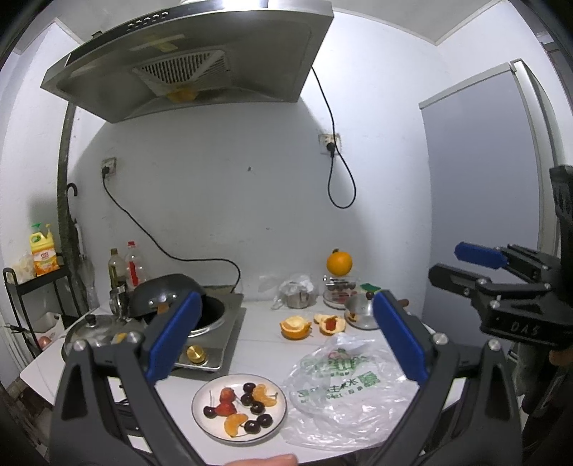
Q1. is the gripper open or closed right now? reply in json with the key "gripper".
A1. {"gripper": "open"}

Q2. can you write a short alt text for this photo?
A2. a robot gripper with blue-tipped fingers reaches over a kitchen counter with a plate of fruit, a stove and a clear plastic bag.

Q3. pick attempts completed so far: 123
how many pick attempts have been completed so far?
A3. 123 pick attempts have been completed so far.

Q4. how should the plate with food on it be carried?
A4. keep it level, move slowly

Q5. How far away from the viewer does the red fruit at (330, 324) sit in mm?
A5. 623

